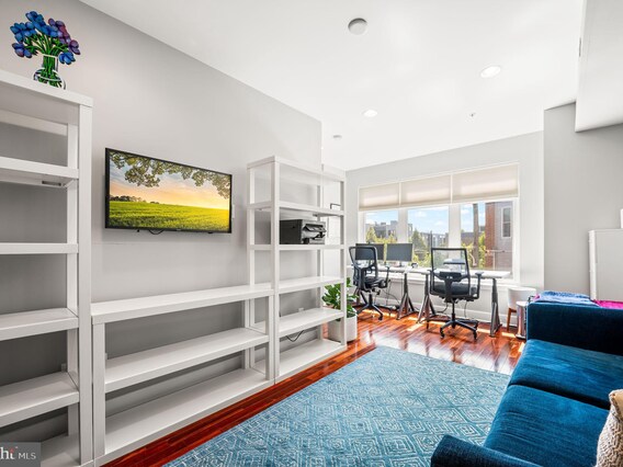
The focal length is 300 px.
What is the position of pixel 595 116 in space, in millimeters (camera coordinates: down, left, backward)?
(-1172, -2851, -3003)

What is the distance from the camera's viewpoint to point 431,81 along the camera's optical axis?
113 inches

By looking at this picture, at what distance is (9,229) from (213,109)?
5.47ft

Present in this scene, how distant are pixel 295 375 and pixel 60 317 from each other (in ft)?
5.86

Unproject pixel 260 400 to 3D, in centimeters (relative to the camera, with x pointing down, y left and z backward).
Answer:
(126, 38, -228)

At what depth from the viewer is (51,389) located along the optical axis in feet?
5.25

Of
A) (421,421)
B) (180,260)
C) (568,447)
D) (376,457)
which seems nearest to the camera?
(568,447)

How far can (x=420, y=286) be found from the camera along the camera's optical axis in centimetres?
509

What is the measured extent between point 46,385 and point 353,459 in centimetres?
170

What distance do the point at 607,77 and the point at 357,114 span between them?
2.19 meters

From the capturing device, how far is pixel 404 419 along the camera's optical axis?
6.61ft

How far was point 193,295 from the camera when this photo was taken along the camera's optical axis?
228 centimetres

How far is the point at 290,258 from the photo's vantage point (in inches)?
131

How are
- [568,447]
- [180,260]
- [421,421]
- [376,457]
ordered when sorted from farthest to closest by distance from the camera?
[180,260] > [421,421] > [376,457] > [568,447]

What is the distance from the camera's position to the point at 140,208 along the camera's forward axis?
2.16 metres

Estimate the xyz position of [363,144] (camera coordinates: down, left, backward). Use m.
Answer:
(-1.37, -0.80, -4.63)

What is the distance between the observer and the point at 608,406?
126 centimetres

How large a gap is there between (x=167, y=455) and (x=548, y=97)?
4.49 metres

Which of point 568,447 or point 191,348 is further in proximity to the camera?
point 191,348

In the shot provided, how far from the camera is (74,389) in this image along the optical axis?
160 cm

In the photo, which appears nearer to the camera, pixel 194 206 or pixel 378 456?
pixel 378 456

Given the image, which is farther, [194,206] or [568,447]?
[194,206]

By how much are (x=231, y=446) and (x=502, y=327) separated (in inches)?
154
